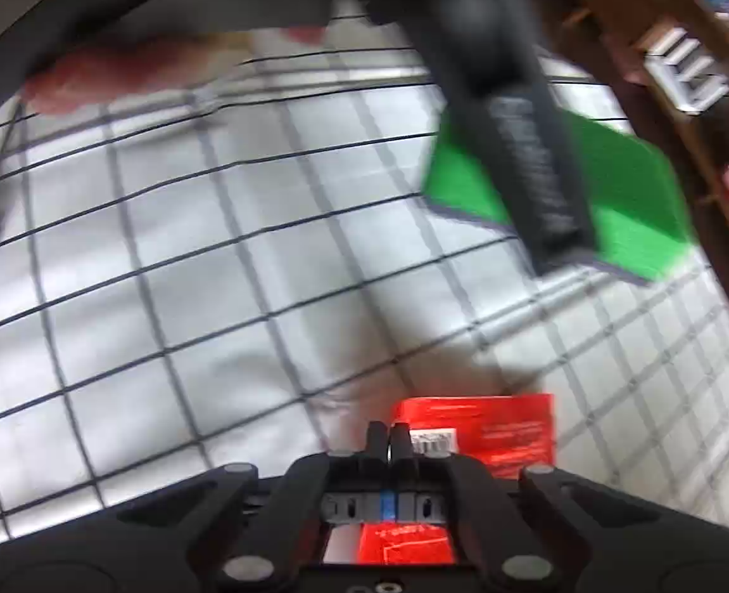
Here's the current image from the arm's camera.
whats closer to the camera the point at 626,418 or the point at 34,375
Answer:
the point at 34,375
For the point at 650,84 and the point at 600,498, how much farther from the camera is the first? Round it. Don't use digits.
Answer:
forty-six inches
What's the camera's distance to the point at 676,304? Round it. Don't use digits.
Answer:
eleven inches
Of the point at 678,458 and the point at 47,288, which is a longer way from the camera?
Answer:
the point at 678,458
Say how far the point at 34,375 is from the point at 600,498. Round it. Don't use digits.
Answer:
seven inches
